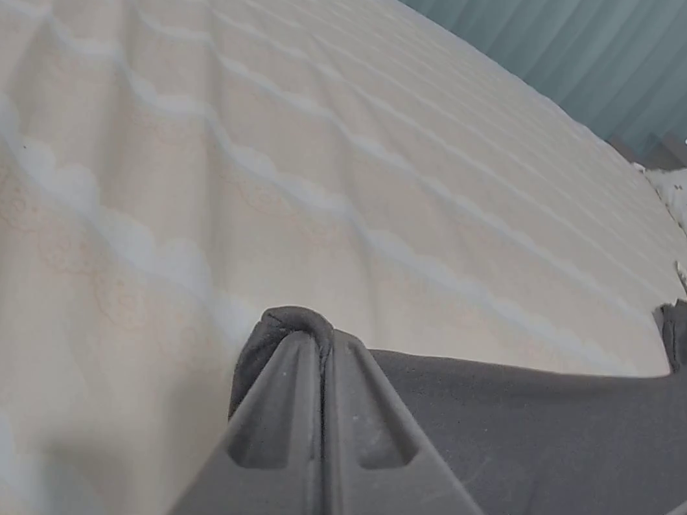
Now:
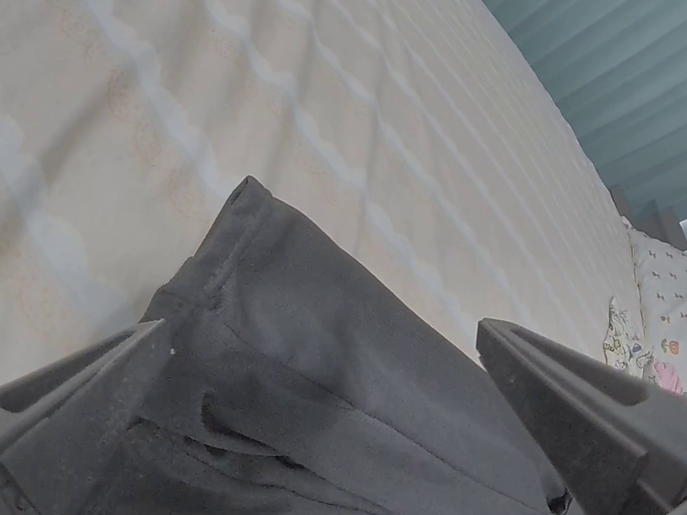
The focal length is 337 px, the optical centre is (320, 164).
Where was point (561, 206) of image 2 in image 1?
[593, 195]
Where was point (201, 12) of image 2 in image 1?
[12, 184]
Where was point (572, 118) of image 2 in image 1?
[545, 87]
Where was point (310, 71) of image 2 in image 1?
[223, 208]
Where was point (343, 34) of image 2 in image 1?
[267, 115]
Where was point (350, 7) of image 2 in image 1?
[269, 71]
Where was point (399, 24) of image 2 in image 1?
[341, 67]
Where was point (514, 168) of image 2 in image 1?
[537, 183]
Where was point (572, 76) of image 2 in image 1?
[529, 46]
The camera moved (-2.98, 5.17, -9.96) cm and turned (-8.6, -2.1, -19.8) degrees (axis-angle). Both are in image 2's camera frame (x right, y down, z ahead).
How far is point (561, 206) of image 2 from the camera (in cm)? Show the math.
Same point in image 1: (593, 195)
Lens distortion: too large to triangulate
Estimated depth ≈ 53.4 cm
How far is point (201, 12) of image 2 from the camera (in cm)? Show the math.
Same point in image 1: (12, 184)
Lens distortion: too large to triangulate
Estimated depth ≈ 20.2 cm
